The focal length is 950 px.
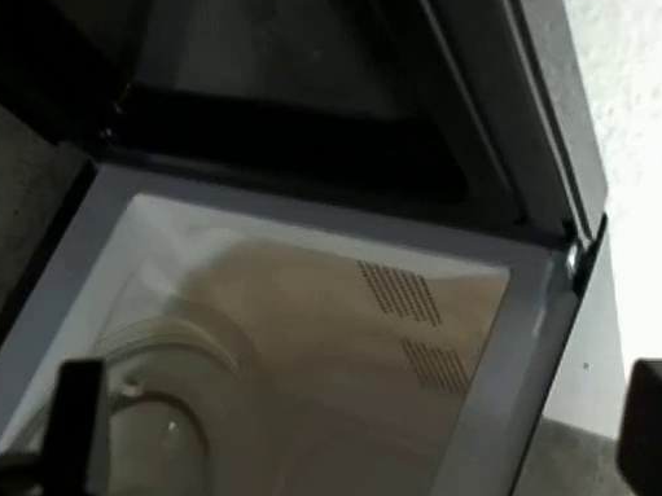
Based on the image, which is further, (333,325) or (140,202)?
(333,325)

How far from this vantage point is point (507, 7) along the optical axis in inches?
9.44

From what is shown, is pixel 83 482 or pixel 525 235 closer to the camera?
pixel 83 482

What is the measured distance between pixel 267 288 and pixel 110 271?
0.116m

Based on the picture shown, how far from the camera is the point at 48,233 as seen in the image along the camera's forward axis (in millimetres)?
503

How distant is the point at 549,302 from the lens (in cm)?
38.4

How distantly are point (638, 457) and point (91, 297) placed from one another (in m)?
0.352

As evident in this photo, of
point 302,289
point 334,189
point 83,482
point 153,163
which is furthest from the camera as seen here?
point 302,289

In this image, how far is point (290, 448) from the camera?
26.91 inches

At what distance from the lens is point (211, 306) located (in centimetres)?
56.3

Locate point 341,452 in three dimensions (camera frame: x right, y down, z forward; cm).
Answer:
(0.7, 14.8, 68.4)

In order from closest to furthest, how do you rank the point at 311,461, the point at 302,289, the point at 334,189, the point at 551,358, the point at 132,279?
the point at 551,358 < the point at 334,189 < the point at 132,279 < the point at 302,289 < the point at 311,461

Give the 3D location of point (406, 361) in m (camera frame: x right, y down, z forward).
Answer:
(0.046, 0.072, 0.604)

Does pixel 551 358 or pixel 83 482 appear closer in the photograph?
pixel 83 482

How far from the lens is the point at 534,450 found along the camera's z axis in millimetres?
365

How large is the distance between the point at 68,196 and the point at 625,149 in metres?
0.282

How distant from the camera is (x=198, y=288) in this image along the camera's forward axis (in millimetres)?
548

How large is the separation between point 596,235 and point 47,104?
24.0 cm

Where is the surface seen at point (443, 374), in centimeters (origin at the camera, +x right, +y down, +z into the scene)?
(6.7, 7.8, 59.3)

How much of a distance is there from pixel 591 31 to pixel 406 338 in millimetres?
254

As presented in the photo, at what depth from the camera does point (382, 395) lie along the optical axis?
65.7cm

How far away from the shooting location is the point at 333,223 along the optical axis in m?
0.416

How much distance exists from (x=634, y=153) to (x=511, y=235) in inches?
2.68
